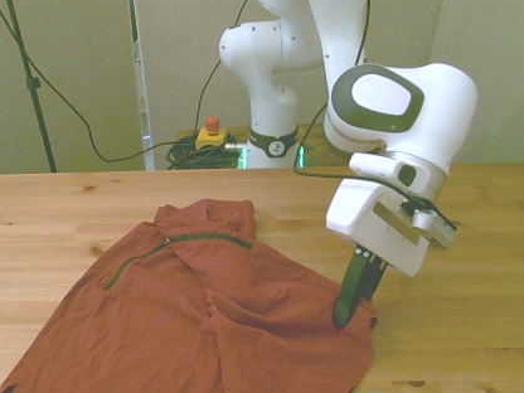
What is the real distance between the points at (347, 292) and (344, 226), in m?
0.104
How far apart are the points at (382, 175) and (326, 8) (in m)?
0.291
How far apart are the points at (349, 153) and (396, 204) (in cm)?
14.3
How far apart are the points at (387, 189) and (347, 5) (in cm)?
30.2
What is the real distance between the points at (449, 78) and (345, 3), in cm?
19.3
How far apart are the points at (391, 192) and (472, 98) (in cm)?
16.4
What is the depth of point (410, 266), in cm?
65.7
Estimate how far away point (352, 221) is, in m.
0.553
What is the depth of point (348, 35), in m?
0.736
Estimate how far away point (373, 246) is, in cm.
59.5
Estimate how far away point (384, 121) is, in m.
0.599
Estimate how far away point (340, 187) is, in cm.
58.1
